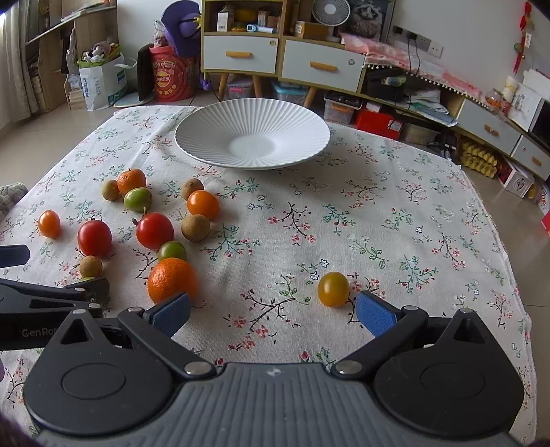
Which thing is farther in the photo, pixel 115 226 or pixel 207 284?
pixel 115 226

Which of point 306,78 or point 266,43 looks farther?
point 306,78

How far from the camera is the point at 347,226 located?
279 mm

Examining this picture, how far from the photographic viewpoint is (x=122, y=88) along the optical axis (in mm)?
1252

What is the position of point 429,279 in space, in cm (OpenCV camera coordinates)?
(17.0, 5.0, 23.9)

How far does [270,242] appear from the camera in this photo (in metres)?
0.256

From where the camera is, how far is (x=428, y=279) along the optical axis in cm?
23.9

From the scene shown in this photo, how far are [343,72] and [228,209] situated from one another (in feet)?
3.447

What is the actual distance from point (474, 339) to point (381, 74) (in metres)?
1.215

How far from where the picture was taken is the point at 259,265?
24.0 centimetres

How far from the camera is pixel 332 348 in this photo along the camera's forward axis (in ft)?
0.630

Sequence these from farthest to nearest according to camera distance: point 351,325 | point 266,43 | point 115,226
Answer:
point 266,43
point 115,226
point 351,325

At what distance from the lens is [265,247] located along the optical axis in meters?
0.253

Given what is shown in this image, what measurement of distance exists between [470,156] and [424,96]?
1.509 ft

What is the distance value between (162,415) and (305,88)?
4.397 feet

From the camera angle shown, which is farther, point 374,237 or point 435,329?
point 374,237

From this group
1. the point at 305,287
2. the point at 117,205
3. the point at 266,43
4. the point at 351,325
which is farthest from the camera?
the point at 266,43

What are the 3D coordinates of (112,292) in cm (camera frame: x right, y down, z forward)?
(-15.1, 5.5, 20.2)

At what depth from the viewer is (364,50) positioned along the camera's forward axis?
0.862 m

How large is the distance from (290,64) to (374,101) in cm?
43.6

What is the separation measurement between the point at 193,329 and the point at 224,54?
4.027 ft

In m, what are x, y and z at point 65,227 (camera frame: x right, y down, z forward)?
(-0.261, -0.007, 0.243)

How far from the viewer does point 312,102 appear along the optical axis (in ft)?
3.895
